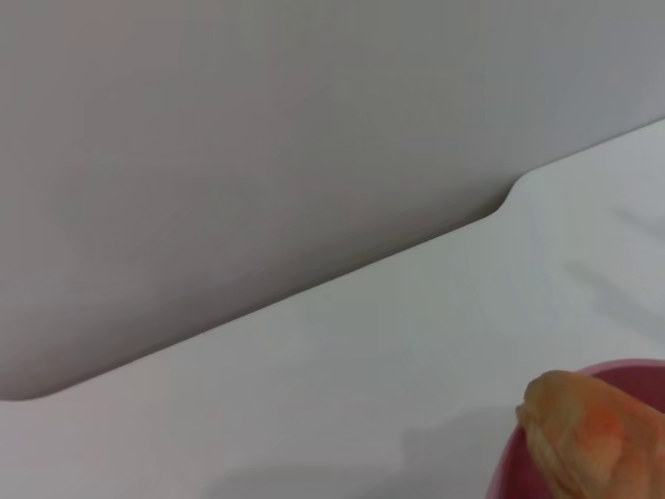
How much distance separates the camera from the grey wall located at 261,125?
A) 252.8 cm
B) 33.0 cm
C) 128.2 cm
D) 65.1 cm
=> B
In this photo, does the surface at 102,332 lie less than 18 cm from the point the shot was taken from?
A) Yes
B) No
=> B
How far apart are the surface at 435,350 and the grey wall located at 261,125 in real space, point to point?
A) 25.5 cm
B) 16.2 cm
C) 10.3 cm
=> B
Along the viewing direction, how far away is the surface at 495,273?
A) 70.0 cm
B) 41.0 cm
=> B
How much more distant than the surface at 164,41 is the surface at 469,162?
A) 16.2 cm
B) 26.0 cm
=> A
Kindly provide the distance between the surface at 265,473 and the surface at 495,273.
A) 8.9 cm
B) 19.2 cm
C) 89.8 cm
D) 41.6 cm
=> B
Compare the surface at 435,350 with the surface at 265,473: which one is closer to the camera?
A) the surface at 265,473
B) the surface at 435,350
=> A
